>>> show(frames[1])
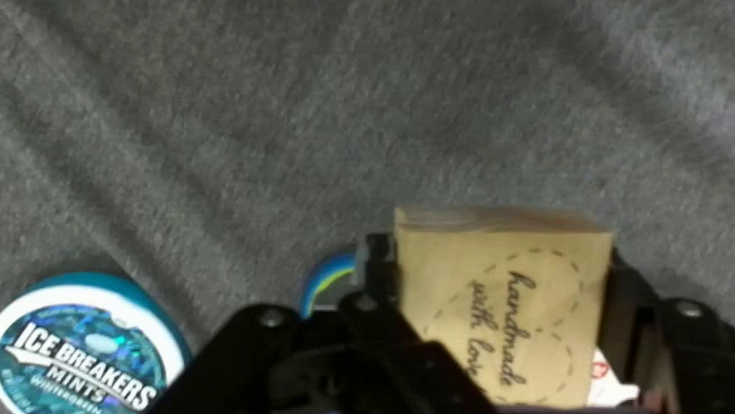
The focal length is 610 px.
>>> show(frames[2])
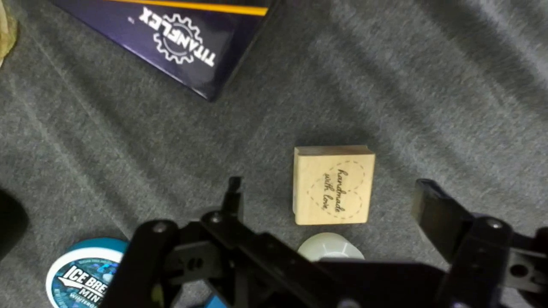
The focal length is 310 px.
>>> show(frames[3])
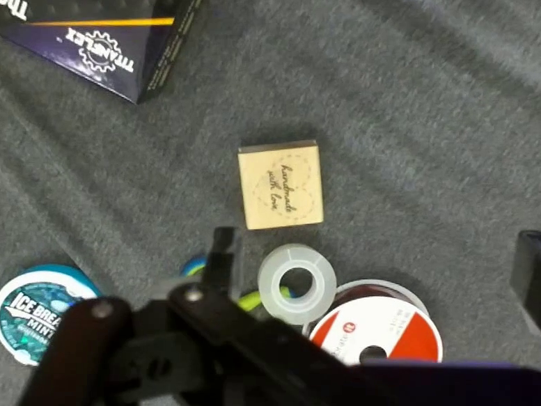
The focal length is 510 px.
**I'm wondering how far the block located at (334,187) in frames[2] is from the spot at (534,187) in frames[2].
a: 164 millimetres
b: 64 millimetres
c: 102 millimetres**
a

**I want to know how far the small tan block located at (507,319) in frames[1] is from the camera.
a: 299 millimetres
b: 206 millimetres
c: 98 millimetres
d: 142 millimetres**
d

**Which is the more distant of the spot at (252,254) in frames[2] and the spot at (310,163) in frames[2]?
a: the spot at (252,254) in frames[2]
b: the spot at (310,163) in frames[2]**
b

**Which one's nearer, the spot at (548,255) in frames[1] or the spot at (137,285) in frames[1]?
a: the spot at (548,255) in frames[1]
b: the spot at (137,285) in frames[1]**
a

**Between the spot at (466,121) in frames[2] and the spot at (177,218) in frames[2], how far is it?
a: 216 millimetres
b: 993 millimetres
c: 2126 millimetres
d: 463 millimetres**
a

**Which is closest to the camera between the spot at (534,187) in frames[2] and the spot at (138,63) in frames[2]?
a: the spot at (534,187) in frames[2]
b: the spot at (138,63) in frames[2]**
b

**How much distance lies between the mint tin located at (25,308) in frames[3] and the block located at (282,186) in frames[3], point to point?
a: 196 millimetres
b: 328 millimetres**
a

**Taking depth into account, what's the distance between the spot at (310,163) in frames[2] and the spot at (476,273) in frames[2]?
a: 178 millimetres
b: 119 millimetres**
b

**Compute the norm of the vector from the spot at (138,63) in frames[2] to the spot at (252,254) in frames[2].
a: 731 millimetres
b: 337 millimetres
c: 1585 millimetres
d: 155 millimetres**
d

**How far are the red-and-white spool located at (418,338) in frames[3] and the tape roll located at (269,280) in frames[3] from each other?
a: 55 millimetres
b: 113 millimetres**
b

